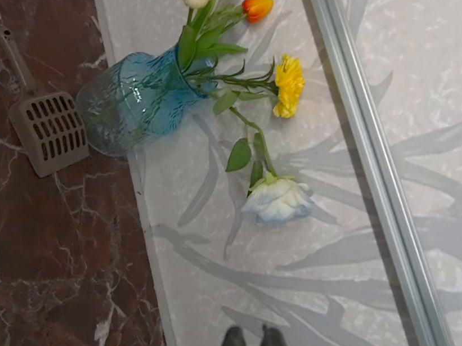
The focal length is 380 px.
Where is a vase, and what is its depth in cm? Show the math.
Pixel: (137, 99)
Opposite edges: (87, 135), (182, 72)
Size in the image = √((182 − 87)² + (135 − 72)²) = 114 px
True size ≈ 17.2 cm
Distance from the camera = focal length × true size / size in the image = 380 × 17.2 / 114 = 57.3 cm
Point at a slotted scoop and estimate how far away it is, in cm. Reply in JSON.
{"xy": [47, 122], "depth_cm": 50.4}
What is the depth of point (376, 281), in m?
0.468
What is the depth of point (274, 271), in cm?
53.8
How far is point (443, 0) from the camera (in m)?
0.429
